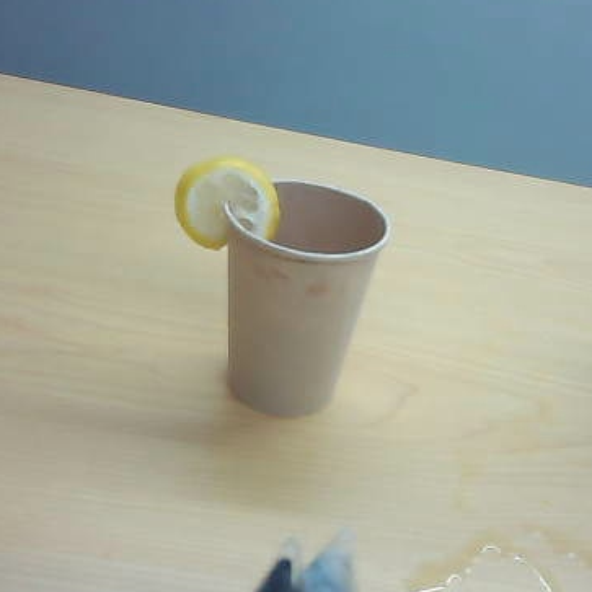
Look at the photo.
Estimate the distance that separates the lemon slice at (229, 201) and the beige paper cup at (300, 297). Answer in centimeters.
Just about 5.4 centimeters.
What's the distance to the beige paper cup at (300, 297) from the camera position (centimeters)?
About 30.6 centimeters from the camera.
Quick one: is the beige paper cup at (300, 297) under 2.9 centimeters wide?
no
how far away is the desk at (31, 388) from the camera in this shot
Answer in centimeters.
Approximately 33.2 centimeters.
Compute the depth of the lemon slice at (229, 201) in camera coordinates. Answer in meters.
Maybe 0.319 meters.
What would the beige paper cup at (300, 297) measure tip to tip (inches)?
Best guess, 4.4 inches.
